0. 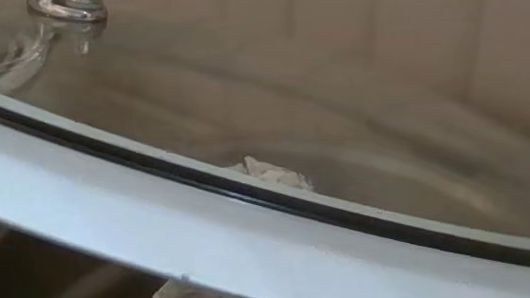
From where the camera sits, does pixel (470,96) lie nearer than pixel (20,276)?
no

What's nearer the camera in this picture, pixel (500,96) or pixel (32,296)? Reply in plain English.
Going with pixel (32,296).

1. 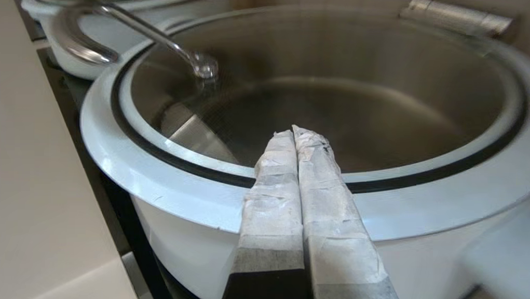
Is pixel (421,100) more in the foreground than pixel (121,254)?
no

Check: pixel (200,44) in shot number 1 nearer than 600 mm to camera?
yes

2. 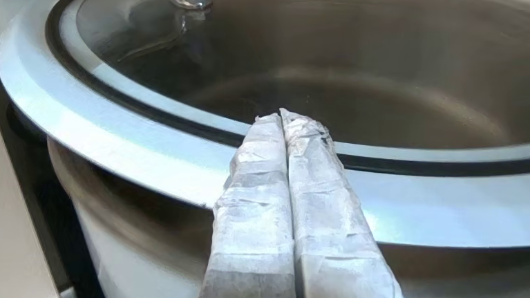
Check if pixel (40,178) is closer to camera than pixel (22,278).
no

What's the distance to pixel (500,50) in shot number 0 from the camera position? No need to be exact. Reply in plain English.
384 mm or so.

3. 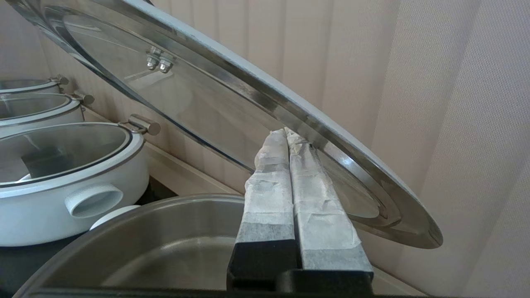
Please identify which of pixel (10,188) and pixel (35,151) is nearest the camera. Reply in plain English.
Pixel (10,188).

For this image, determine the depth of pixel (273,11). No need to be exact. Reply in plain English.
Its depth is about 361 mm.

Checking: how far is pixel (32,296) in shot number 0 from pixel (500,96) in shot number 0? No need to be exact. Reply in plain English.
approx 308 mm

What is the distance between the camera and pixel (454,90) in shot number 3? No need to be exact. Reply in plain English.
Maybe 258 mm.

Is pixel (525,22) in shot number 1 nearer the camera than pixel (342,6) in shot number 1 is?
yes

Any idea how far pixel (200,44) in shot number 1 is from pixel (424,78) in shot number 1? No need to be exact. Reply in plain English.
About 229 mm apart.

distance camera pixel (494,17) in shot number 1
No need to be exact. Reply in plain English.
About 333 mm.

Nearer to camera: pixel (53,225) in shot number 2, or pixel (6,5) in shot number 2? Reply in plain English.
Pixel (53,225) in shot number 2, it seems.

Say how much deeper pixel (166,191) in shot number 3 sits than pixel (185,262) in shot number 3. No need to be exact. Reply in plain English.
Around 219 mm, I think.

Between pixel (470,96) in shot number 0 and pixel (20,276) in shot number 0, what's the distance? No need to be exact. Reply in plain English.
Just about 299 mm.

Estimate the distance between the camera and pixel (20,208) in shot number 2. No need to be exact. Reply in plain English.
308 mm from the camera.

